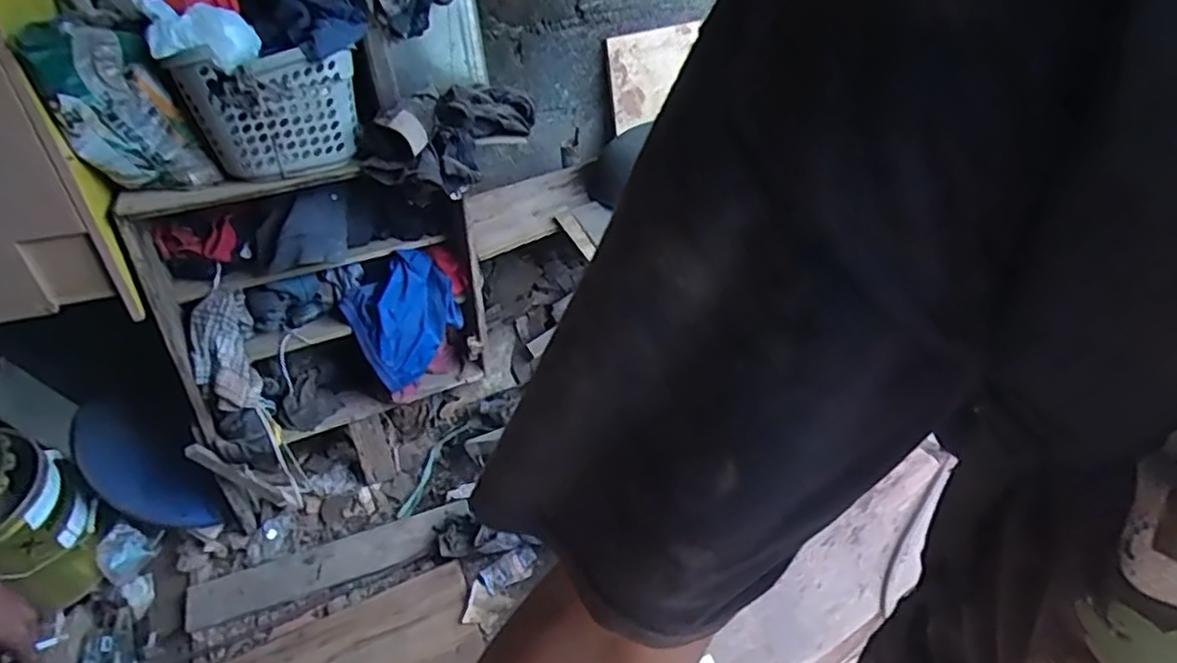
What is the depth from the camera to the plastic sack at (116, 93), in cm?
113.6
